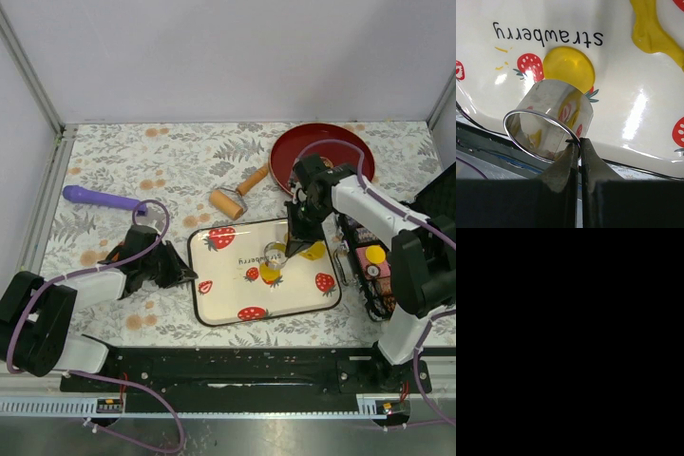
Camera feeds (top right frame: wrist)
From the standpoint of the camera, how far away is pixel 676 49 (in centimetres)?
14.1

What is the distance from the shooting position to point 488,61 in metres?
0.238

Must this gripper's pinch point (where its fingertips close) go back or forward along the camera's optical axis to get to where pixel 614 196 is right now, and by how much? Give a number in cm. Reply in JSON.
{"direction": "back", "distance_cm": 11.7}

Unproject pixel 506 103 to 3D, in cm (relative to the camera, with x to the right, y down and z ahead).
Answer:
(-8.6, -1.4, 28.5)

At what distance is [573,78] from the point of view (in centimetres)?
20.1

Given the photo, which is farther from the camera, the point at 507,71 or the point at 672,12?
the point at 507,71

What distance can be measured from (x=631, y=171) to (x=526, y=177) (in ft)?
0.931

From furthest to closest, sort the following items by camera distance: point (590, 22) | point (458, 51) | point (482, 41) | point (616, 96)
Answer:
point (458, 51), point (482, 41), point (616, 96), point (590, 22)

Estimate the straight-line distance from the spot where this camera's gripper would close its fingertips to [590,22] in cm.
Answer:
9.0

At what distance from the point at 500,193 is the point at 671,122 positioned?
19.5 cm

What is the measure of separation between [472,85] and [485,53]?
7.5cm

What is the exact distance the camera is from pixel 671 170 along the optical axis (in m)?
0.238

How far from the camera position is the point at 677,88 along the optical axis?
165 mm

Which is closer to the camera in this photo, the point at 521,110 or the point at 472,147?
the point at 521,110

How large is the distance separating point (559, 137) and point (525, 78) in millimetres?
93

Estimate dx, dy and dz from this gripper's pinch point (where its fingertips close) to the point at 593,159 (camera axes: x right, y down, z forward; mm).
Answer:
(4, 2, -51)

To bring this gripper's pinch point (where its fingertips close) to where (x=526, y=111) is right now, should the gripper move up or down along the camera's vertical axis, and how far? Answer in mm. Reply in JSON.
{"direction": "up", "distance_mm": 22}

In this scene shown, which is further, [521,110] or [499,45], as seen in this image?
[499,45]

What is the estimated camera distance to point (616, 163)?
0.263 meters

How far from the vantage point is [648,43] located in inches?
5.71

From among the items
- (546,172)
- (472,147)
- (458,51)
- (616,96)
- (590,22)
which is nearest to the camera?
(546,172)

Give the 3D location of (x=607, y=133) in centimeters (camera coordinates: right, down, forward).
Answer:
(4.6, 2.3, 24.4)

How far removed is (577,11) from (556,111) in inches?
3.16

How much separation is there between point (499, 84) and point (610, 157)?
17.0 centimetres

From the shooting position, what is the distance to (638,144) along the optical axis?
23.7cm

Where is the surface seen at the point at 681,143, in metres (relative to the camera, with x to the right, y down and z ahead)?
(0.117, 0.031, 0.209)

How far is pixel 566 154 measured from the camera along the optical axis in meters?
0.106
